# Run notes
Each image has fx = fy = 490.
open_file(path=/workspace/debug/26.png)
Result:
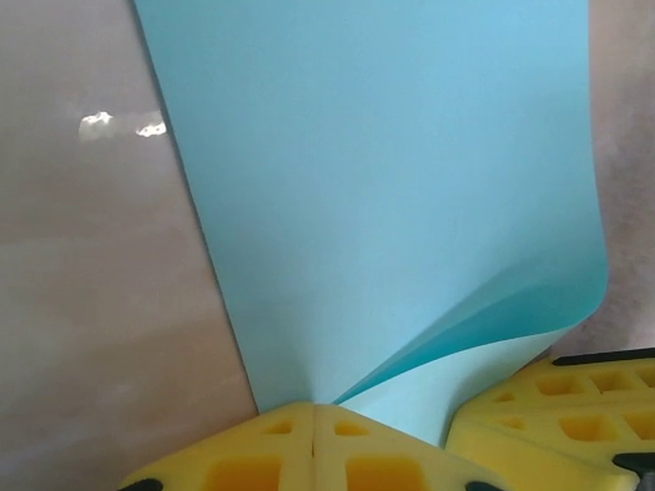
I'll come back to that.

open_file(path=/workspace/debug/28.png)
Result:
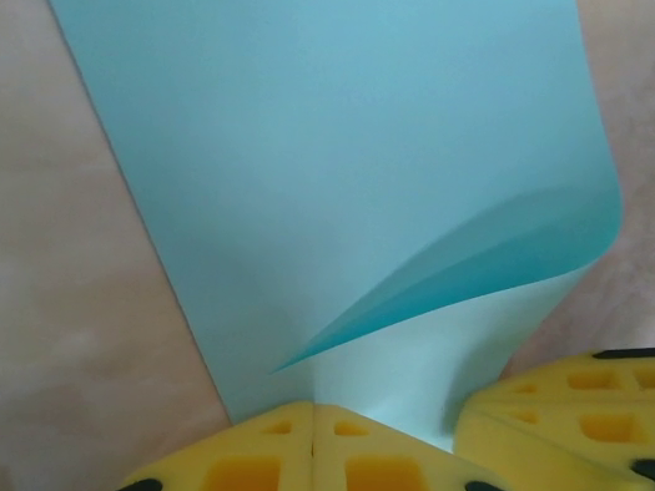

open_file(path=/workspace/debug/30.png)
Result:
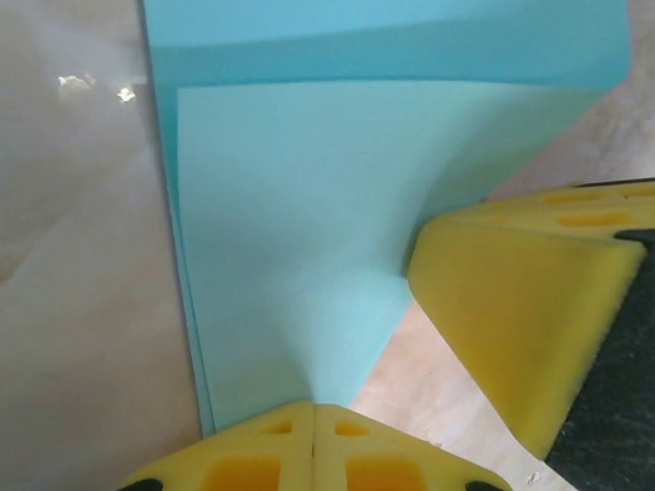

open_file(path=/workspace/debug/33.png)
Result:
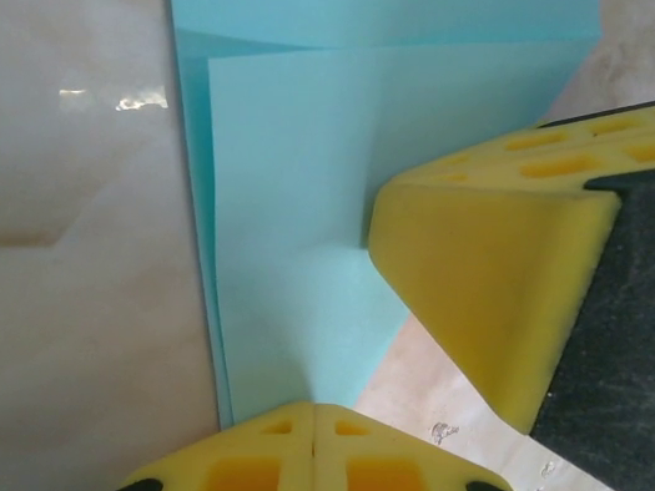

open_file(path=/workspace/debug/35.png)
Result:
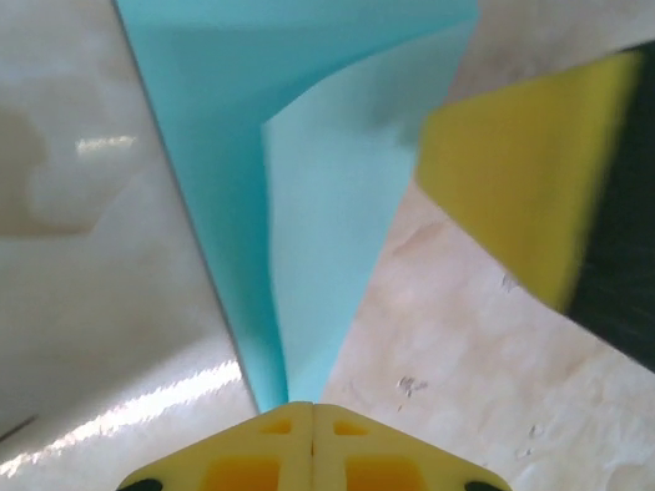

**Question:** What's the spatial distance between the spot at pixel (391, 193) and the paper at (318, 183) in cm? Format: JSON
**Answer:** {"answer_cm": 2.4}

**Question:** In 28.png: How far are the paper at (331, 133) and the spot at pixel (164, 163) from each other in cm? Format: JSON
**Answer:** {"answer_cm": 2.8}

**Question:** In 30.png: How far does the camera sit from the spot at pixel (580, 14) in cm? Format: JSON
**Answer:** {"answer_cm": 11.2}

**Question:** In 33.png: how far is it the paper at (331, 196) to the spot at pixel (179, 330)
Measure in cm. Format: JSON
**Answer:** {"answer_cm": 3.3}

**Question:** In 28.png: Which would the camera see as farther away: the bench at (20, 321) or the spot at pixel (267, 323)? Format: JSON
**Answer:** {"answer": "spot at pixel (267, 323)"}

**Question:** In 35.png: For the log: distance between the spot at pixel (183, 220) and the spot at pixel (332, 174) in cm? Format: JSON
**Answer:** {"answer_cm": 4.0}

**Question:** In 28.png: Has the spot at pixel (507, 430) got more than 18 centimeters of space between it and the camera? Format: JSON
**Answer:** {"answer": false}

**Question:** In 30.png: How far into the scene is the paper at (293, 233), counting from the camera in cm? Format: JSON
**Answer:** {"answer_cm": 7.9}

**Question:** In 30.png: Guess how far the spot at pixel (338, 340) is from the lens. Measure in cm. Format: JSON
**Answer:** {"answer_cm": 9.1}

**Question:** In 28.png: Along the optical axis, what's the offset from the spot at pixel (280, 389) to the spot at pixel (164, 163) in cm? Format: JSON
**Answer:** {"answer_cm": -2.0}

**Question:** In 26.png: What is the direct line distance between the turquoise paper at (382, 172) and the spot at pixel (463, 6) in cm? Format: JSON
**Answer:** {"answer_cm": 3.4}

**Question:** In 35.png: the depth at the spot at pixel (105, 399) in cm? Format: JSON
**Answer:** {"answer_cm": 10.1}

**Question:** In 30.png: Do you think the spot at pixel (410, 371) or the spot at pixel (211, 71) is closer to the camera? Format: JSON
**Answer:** {"answer": "spot at pixel (211, 71)"}

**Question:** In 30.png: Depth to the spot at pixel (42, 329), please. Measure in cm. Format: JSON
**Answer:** {"answer_cm": 5.9}

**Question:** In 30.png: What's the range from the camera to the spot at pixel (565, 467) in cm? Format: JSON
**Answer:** {"answer_cm": 6.4}

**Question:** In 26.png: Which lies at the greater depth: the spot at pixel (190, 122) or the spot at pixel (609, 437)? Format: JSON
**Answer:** {"answer": "spot at pixel (609, 437)"}

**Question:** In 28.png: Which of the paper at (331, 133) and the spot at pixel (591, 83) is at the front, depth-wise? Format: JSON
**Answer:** {"answer": "paper at (331, 133)"}

